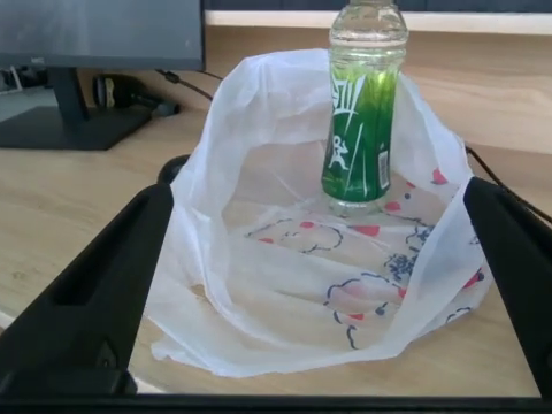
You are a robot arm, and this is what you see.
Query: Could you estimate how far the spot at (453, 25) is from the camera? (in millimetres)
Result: That's 401 mm.
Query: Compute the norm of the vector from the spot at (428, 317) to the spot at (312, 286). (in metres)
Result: I get 0.085 m.
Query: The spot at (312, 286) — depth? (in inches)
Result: That's 11.2 in.
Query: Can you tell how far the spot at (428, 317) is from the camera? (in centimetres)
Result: 23.8 cm.
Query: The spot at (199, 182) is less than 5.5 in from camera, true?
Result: no
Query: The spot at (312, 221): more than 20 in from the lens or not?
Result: no
